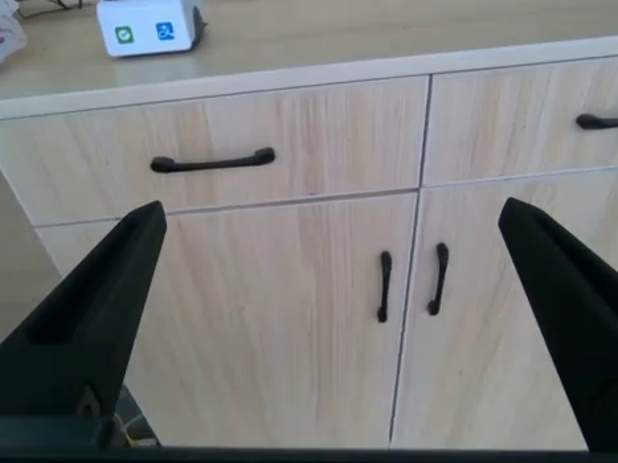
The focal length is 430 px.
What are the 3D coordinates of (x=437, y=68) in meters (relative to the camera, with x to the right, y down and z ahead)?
(0.101, -0.129, 0.341)

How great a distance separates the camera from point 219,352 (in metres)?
0.559

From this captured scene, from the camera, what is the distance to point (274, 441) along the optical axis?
0.754 meters

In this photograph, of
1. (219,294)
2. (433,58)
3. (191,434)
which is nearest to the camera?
(433,58)

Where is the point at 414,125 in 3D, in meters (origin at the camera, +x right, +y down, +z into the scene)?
(0.092, -0.092, 0.375)

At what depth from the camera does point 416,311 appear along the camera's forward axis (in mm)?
551

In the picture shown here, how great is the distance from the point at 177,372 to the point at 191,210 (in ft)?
0.913

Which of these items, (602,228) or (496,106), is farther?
(602,228)

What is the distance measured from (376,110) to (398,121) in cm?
2.4

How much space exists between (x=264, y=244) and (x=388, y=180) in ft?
0.465

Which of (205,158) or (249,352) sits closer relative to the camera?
(205,158)

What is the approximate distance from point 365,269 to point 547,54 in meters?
0.266

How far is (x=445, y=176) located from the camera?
0.417 m

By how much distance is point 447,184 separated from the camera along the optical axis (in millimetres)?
425

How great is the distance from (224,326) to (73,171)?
250 mm

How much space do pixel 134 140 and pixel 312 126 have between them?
5.87 inches

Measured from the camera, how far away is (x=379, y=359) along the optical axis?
2.002 ft

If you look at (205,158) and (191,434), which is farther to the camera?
(191,434)

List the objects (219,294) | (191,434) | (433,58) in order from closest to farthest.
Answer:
(433,58)
(219,294)
(191,434)

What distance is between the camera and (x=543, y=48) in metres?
0.342

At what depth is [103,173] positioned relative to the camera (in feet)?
1.228

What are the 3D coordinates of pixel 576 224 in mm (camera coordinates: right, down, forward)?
(301, -8, 486)

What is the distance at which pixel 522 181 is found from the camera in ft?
1.423
